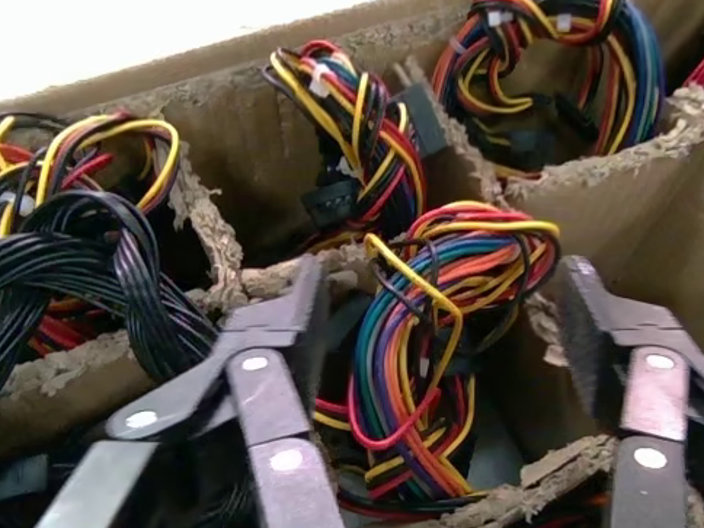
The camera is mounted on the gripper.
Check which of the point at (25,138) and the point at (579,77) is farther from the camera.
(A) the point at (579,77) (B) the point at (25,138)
A
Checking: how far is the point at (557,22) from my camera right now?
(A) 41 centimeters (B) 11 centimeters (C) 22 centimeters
C
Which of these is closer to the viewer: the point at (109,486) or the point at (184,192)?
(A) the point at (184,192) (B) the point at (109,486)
B
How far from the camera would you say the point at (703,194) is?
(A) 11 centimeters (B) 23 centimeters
B
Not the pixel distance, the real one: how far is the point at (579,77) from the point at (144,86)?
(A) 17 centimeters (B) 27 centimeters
A
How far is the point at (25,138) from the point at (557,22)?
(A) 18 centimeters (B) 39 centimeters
A
